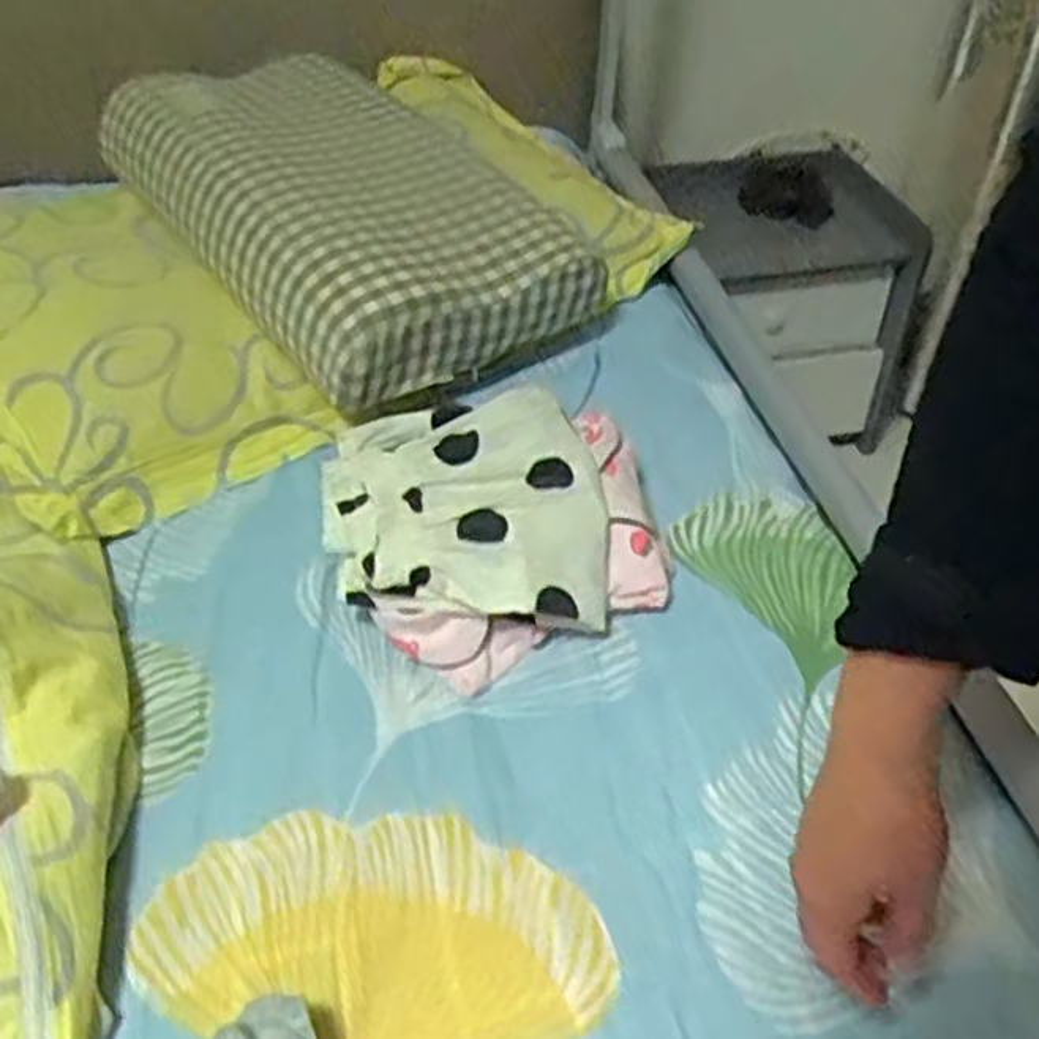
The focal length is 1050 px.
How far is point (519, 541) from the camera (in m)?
0.733
